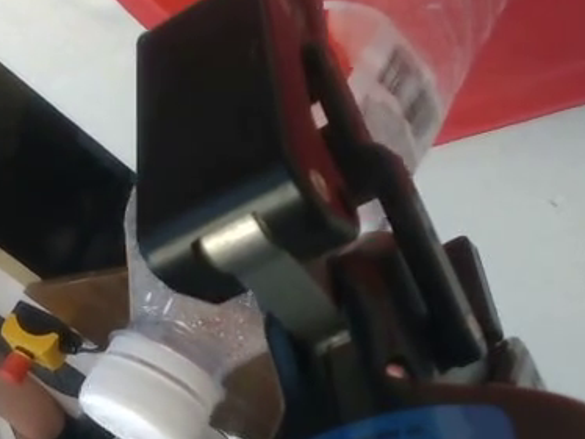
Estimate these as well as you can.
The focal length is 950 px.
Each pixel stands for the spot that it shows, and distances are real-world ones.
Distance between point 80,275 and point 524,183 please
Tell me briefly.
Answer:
68.0 cm
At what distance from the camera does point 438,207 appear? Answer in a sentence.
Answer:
I'd estimate 52.8 cm.
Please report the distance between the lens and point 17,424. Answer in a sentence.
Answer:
It's roughly 167.3 cm from the lens.
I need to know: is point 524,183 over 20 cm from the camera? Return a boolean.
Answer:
true
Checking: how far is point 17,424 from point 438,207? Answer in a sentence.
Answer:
The distance is about 133.3 cm.
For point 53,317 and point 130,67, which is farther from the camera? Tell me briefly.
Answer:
Probably point 53,317.
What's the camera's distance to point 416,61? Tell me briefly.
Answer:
Roughly 27.0 cm.
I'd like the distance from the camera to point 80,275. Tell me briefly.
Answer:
Estimated at 105.2 cm.
